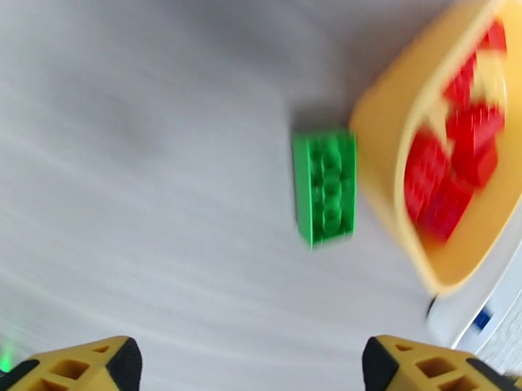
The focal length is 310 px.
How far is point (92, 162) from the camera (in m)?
0.146
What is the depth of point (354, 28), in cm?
15.4
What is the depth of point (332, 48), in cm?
15.6
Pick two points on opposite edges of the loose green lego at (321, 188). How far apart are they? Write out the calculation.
True size ≈ 3.7 cm
Edge pixels: (294, 190), (356, 186)
Size in pixels = √((356 − 294)² + (190 − 186)²) = 62 px
